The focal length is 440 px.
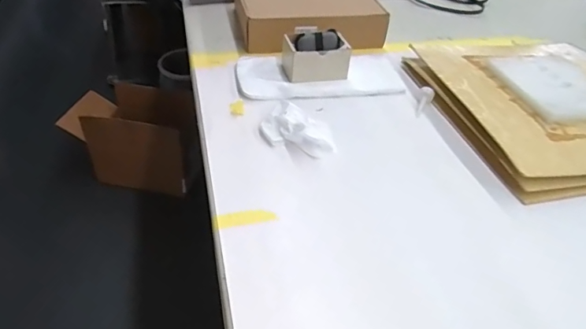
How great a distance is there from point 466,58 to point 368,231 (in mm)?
468

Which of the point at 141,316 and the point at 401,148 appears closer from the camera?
the point at 401,148

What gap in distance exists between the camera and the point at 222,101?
0.82 m

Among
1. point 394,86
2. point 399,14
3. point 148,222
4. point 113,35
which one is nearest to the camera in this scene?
point 394,86

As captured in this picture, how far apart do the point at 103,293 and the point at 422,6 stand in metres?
1.30

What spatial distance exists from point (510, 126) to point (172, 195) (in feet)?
3.88

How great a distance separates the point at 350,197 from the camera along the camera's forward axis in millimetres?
696

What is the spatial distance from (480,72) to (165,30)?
5.464 ft

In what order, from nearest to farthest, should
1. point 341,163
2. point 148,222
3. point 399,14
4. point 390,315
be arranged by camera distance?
1. point 390,315
2. point 341,163
3. point 399,14
4. point 148,222

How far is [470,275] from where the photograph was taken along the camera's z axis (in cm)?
61.2

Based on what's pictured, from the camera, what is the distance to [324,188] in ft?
2.30

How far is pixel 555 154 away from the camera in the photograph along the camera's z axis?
69.3cm

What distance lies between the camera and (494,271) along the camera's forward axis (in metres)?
0.61

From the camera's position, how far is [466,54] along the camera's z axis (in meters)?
0.93

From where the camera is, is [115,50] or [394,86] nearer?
[394,86]

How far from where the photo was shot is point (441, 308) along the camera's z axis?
61.0cm

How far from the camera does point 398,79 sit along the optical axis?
905 millimetres

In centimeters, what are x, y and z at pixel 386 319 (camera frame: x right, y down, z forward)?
(13.4, 22.3, 63.4)

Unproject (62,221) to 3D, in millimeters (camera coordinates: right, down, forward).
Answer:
(-809, 201, 1552)

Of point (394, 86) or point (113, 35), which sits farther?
point (113, 35)

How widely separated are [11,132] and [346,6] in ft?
5.44

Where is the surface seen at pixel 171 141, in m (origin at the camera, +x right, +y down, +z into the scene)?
(-0.421, -0.080, 1.529)

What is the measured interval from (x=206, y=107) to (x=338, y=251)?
0.35 metres
